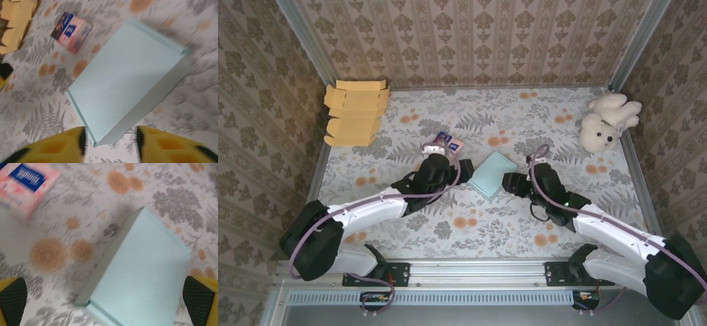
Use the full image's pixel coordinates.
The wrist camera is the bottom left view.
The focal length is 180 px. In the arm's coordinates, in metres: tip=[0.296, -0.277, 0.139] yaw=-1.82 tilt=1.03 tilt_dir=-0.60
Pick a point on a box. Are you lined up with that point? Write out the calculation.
Box: pixel (146, 270)
Where the gripper would land if lowered straight down: (46, 299)
Gap right in the image: about 0.101 m
Gap up in the image: about 0.032 m
Image right, in the arm's axes = (cos(yaw), sin(yaw)) = (cos(-1.82), sin(-1.82)) = (-0.247, -0.969)
Image up, in the arm's axes = (-sin(yaw), cos(yaw)) = (0.969, -0.247)
Move = gap right * image right + gap up * image up = 0.101 * (-0.247, -0.969) + 0.032 * (0.969, -0.247) = (0.006, -0.106) m
New position = tip + move = (0.296, -0.277) + (0.006, -0.106) = (0.302, -0.383) m
Length of the move = sqrt(0.006^2 + (-0.106)^2) = 0.106 m
Lined up (within 0.02 m)? 0.106 >= 0.02, so no
